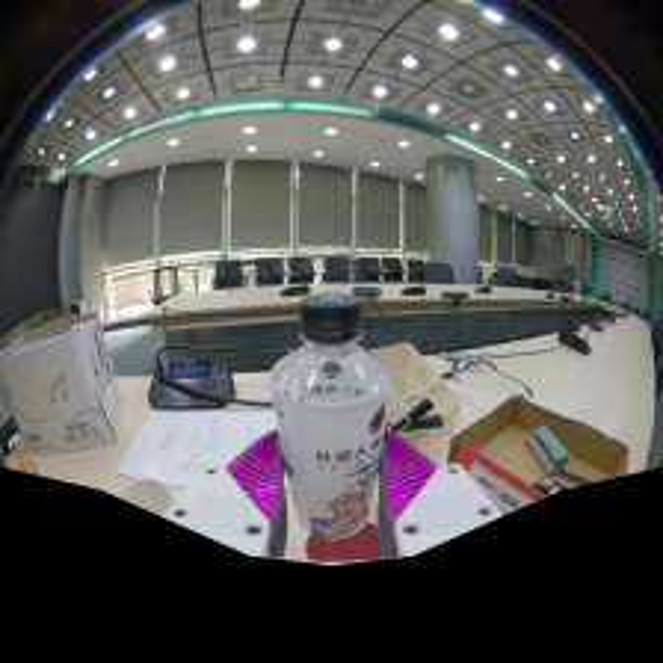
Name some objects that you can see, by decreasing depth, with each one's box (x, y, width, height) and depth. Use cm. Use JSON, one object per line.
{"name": "black office chair", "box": [408, 260, 15, 24], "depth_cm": 613.9}
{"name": "black office chair", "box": [382, 258, 21, 23], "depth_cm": 592.9}
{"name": "black office chair", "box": [355, 258, 24, 23], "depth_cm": 552.1}
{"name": "black office chair", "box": [323, 258, 26, 26], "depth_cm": 508.2}
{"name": "black office chair", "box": [290, 258, 24, 26], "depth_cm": 496.5}
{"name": "black office chair", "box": [258, 258, 26, 29], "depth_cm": 459.0}
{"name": "black office chair", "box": [213, 260, 33, 30], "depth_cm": 419.1}
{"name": "black office chair", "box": [423, 263, 33, 21], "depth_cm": 338.4}
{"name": "black office chair", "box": [488, 266, 36, 21], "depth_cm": 334.7}
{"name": "white paper sheet", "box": [118, 408, 157, 80], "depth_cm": 34.1}

